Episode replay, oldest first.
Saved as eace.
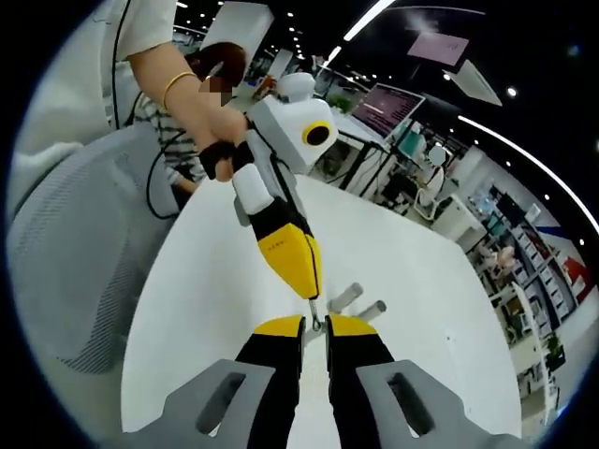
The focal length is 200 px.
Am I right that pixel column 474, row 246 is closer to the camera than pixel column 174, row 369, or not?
nope
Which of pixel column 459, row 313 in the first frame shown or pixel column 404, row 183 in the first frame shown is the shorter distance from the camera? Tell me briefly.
Pixel column 459, row 313 in the first frame shown, I think.
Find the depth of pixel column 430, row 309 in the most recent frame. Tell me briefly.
Maybe 0.38 meters.
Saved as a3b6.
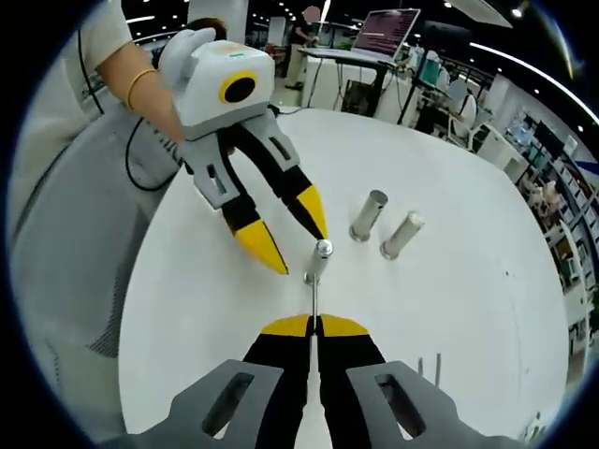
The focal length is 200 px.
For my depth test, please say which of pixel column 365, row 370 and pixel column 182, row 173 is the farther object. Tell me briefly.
pixel column 182, row 173
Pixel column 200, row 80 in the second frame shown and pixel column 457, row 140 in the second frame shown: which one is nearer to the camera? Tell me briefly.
Pixel column 200, row 80 in the second frame shown, it seems.
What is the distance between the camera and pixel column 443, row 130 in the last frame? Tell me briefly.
About 1.62 meters from the camera.
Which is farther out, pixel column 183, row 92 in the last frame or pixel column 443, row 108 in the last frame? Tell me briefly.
Pixel column 443, row 108 in the last frame is further away.
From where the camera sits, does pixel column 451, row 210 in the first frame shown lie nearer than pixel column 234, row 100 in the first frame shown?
yep
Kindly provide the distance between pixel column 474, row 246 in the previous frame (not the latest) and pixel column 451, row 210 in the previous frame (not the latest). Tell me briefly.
About 0.93 meters, straight-line.
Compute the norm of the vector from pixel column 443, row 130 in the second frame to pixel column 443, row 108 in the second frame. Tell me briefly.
It's about 0.27 meters.
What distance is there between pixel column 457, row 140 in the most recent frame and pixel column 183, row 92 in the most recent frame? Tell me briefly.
Roughly 2.40 meters in a straight line.
